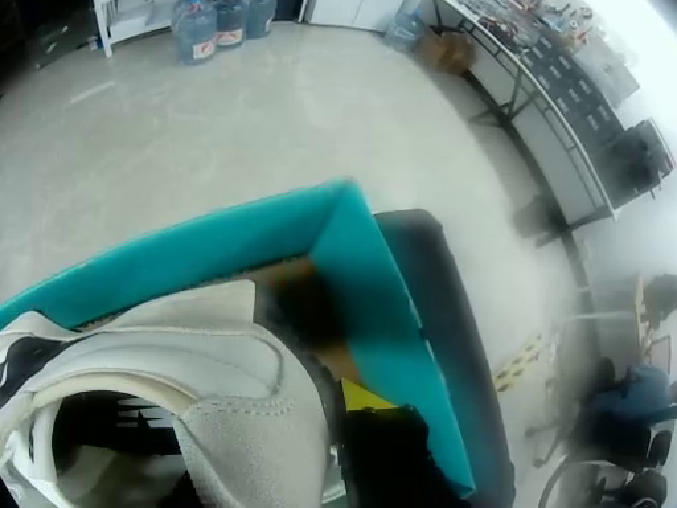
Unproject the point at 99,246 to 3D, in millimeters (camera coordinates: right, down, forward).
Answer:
(-1030, -60, 886)

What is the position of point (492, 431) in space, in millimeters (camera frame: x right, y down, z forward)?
(265, 286, 342)

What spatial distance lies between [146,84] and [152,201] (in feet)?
3.114

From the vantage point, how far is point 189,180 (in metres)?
1.116

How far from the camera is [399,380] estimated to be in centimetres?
22.2

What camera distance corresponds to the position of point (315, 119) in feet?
4.743

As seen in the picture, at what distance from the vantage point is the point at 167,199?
3.466 feet

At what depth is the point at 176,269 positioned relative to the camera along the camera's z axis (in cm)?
20.5

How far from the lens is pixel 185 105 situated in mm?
1232

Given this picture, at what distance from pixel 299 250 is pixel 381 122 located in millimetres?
1563

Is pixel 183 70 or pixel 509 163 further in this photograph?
pixel 509 163

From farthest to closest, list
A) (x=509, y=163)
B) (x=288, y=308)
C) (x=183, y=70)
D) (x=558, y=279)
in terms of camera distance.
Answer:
(x=509, y=163) → (x=558, y=279) → (x=183, y=70) → (x=288, y=308)

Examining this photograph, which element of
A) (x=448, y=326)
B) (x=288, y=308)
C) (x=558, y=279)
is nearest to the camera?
(x=288, y=308)

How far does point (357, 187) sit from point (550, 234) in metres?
2.402

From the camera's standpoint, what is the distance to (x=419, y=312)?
1.184 ft

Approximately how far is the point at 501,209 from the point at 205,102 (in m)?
1.991

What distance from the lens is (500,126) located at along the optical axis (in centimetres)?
213.8

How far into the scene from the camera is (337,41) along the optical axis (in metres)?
1.837

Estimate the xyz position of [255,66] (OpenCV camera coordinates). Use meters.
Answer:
(-0.508, -1.240, 1.471)

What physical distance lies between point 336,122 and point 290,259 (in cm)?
139.6

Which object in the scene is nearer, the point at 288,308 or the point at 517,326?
the point at 288,308

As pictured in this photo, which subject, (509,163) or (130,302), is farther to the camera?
(509,163)

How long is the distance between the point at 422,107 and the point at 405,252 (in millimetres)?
1860
